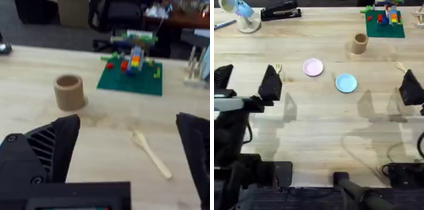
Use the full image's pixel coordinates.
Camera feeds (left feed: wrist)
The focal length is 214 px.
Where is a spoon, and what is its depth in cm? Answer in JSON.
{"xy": [150, 153], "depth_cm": 37.6}
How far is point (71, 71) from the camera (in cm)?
57.9
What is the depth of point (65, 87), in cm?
42.2
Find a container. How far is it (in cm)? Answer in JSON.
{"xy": [68, 92], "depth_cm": 42.3}
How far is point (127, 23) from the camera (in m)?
2.018
